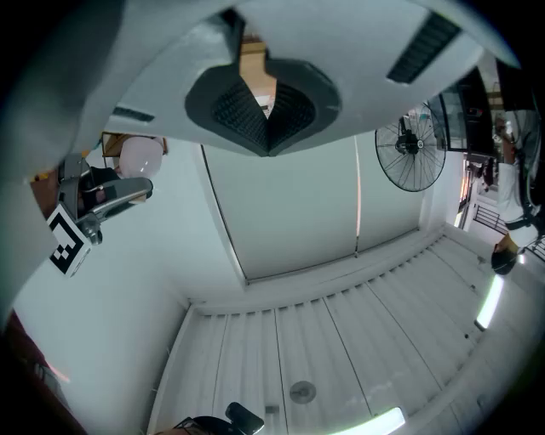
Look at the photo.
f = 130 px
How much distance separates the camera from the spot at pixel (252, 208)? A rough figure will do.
The depth is 1.5 meters.

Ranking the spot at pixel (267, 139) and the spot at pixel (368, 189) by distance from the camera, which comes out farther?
It's the spot at pixel (368, 189).

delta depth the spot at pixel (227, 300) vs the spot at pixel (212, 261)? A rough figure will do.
About 0.2 meters further away.

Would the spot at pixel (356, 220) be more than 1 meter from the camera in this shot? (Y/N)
Y

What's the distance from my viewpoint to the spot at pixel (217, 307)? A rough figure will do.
It's 1.6 meters away.

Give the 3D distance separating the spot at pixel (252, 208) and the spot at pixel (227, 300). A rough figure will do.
It comes to 1.5 meters.

